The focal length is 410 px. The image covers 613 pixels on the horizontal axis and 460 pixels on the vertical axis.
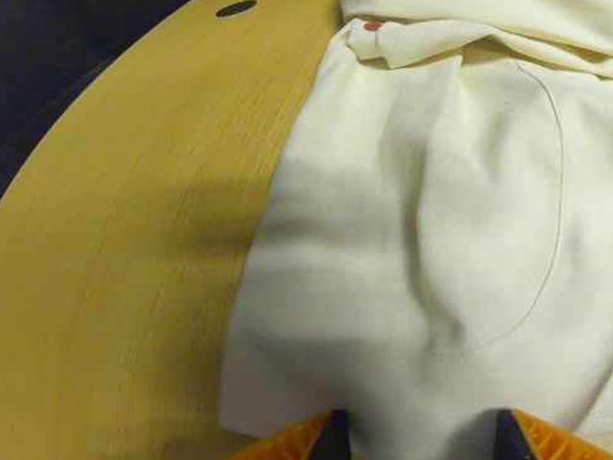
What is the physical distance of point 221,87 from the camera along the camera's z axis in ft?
0.978

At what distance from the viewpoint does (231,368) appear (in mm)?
160

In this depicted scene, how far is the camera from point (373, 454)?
128 millimetres

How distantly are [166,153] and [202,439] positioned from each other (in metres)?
0.202

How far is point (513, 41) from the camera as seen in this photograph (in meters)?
0.212

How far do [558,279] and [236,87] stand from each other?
0.877ft

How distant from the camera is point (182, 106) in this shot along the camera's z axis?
0.978 feet

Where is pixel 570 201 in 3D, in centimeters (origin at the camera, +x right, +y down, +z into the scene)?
(11.8, -1.7, 15.2)

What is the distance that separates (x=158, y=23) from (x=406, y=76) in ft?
1.728

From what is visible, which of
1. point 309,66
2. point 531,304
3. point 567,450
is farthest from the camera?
point 309,66

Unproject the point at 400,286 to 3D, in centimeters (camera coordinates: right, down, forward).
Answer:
(3.8, 2.6, 15.9)

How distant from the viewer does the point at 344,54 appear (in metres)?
0.267

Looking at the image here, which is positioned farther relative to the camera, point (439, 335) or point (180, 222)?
point (180, 222)

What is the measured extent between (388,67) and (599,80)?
149 mm

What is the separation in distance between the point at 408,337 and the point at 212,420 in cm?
9.4

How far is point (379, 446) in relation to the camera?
128 mm

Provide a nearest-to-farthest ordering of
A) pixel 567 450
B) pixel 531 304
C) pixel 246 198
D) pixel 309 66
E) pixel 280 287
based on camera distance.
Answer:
pixel 567 450 < pixel 531 304 < pixel 280 287 < pixel 246 198 < pixel 309 66

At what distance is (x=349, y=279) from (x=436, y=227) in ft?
0.149

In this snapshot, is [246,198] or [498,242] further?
[246,198]

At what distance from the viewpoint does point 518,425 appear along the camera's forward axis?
0.104m

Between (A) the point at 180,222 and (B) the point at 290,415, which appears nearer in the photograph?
(B) the point at 290,415

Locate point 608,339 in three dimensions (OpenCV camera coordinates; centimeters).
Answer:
(11.7, 5.0, 11.9)

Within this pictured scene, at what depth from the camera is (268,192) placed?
0.205 metres
